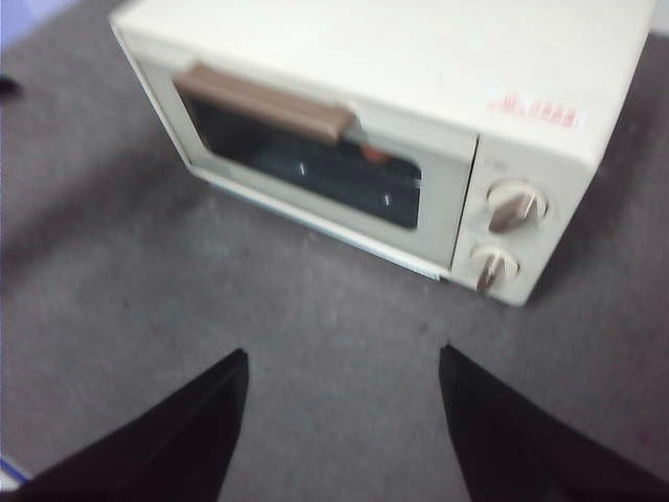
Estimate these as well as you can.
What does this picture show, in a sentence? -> It shows a small white oven with a brown handle and two knobs, seen from above with a pair of black gripper fingers in front of it.
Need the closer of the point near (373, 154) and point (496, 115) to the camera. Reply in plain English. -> Pretty sure it's point (496, 115).
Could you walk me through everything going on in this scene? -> A white toy-like oven with a brown handle, a dark window and two knobs sits on a dark grey surface. Something reddish shows behind the window, though it's hard to tell what it is. Two black gripper fingers reach in from the bottom of the view.
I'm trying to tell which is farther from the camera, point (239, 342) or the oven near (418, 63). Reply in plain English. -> Point (239, 342) is further.
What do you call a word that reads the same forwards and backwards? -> A palindrome
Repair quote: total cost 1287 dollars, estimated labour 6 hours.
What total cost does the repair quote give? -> 1287 dollars
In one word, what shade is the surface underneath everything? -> Grey
